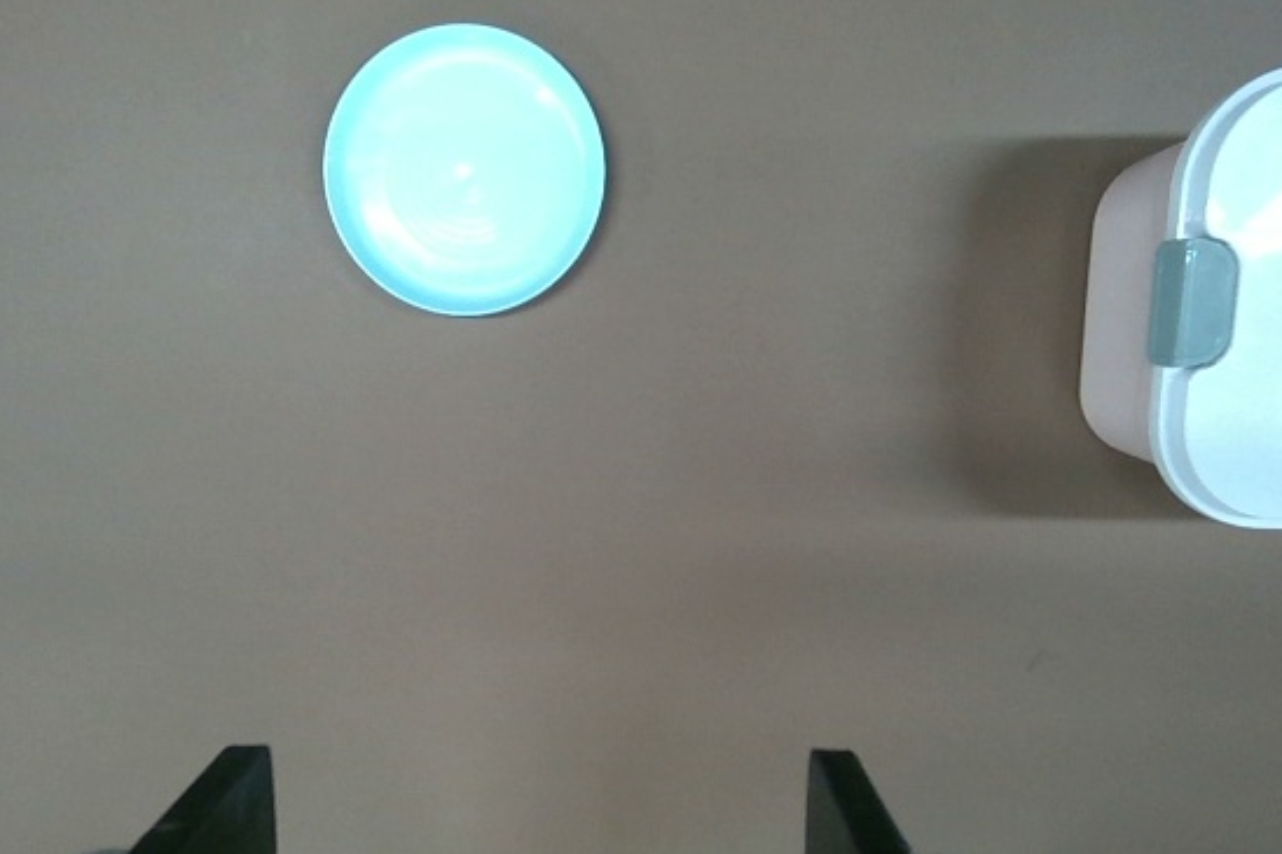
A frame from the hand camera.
Am I right that the empty light blue plate seen at (464, 169) is wider than 90 millimetres? Answer: yes
Which is at less depth: the white lidded box seen at (1245, 403) or the empty light blue plate seen at (464, 169)? Answer: Pretty sure it's the white lidded box.
